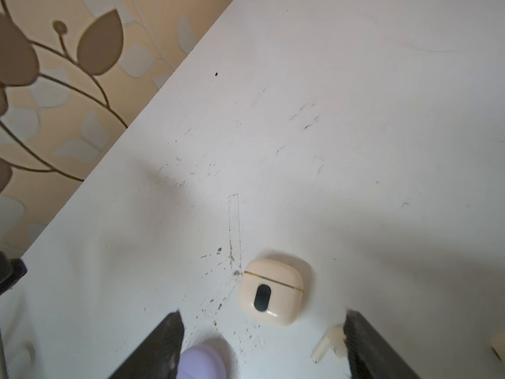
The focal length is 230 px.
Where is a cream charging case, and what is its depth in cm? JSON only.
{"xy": [271, 282], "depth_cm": 18.6}
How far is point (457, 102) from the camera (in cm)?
21.5
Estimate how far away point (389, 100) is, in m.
0.24
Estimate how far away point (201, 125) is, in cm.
34.1
